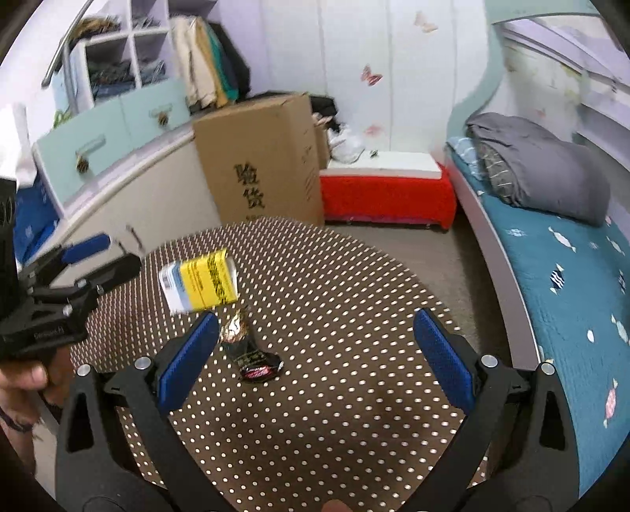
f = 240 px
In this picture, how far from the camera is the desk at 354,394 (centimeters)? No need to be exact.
18 cm.
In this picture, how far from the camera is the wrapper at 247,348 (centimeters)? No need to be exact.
21 cm.
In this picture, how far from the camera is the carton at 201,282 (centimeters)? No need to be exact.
26 cm.
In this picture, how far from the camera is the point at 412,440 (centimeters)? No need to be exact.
14 cm.
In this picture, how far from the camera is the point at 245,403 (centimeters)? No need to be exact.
18 cm.
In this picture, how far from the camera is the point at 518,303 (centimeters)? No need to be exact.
53 cm.
